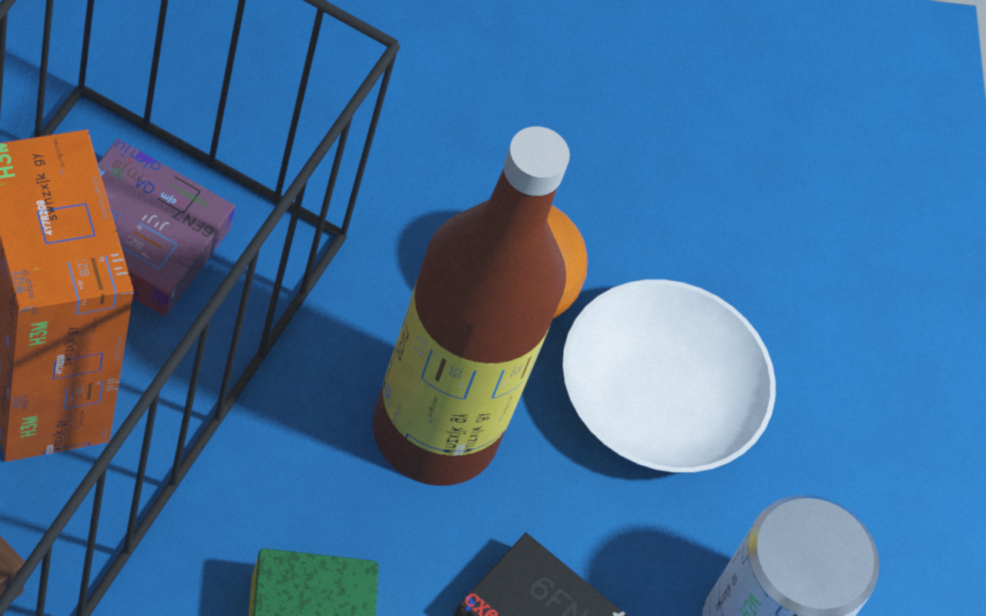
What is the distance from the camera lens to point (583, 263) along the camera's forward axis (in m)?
1.66

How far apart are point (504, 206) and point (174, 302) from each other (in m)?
0.31

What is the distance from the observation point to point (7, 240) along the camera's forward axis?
145.6cm

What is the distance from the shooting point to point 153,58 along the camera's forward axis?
5.407 ft

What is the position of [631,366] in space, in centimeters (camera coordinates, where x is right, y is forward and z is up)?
(8.3, 169.1, -3.5)

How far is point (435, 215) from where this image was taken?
1723mm

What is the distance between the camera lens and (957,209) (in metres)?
1.80

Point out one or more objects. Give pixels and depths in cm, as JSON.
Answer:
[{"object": "bowl", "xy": [669, 376], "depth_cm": 169.3}]

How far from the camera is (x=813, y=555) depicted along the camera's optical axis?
1.53 meters

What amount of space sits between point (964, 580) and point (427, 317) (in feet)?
1.28

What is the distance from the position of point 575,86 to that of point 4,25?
0.42 meters

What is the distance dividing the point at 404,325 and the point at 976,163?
46.5 cm

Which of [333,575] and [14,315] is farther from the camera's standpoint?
[333,575]

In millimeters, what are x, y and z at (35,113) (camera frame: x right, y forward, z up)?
(-277, 1705, 118)

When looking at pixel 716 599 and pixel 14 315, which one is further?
pixel 716 599

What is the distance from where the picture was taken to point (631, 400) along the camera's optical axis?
168.0 cm

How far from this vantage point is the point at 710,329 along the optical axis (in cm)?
170.0

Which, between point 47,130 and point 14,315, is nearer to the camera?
point 14,315
